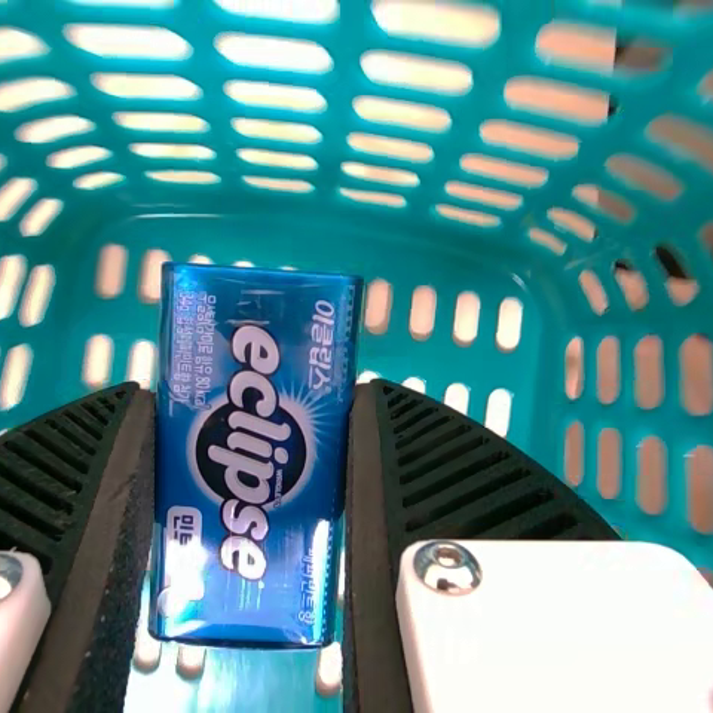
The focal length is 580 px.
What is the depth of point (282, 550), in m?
0.113
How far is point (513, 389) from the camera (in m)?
0.239
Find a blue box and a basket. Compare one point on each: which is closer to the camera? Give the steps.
Blue box: at (257, 342), depth ≈ 11.2 cm
Basket: at (535, 174), depth ≈ 16.9 cm
Depths: 11.2 < 16.9
Closer to the camera: blue box
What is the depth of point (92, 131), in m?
0.175
